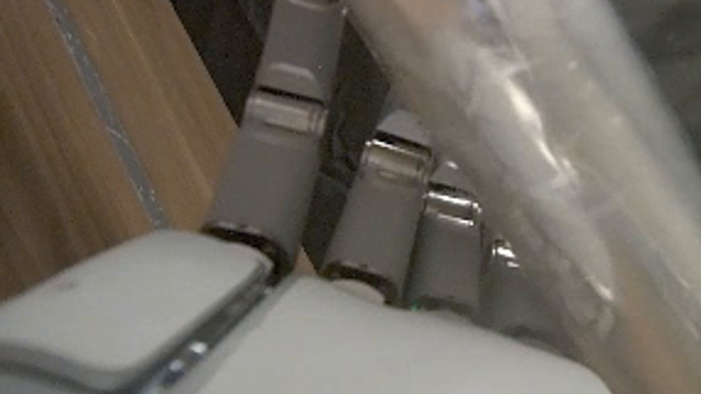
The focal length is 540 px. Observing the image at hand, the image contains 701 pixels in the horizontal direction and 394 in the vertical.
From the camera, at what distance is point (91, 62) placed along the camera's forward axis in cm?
41.6

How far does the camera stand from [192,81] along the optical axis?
61.1cm

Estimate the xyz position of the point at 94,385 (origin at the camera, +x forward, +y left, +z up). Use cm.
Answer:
(6.3, 2.4, -1.7)

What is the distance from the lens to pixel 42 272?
0.822 ft

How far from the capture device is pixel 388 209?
0.360 feet

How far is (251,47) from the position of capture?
0.698m

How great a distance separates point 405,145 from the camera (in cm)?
11.5

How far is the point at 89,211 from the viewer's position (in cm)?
30.3

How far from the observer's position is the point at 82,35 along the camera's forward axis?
42.6 cm

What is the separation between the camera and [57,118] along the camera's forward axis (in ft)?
1.087
